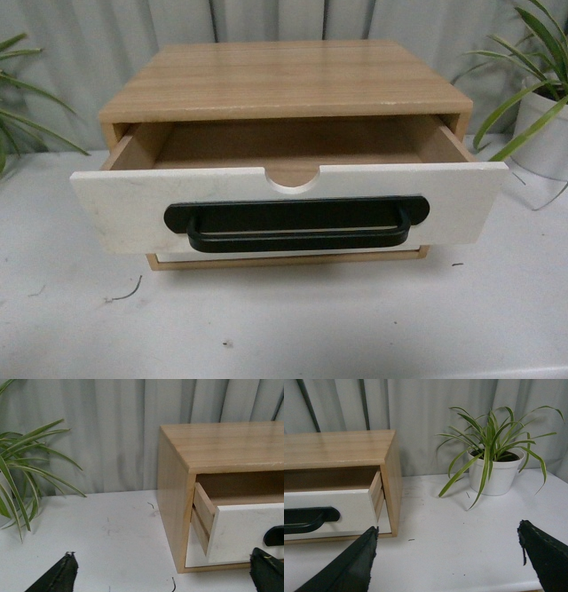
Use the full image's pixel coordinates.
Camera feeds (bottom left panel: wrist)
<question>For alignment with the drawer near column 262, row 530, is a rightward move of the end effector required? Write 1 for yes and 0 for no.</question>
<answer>1</answer>
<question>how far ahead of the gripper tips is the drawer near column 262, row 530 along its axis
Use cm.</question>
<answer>13.1 centimetres from the fingertips.</answer>
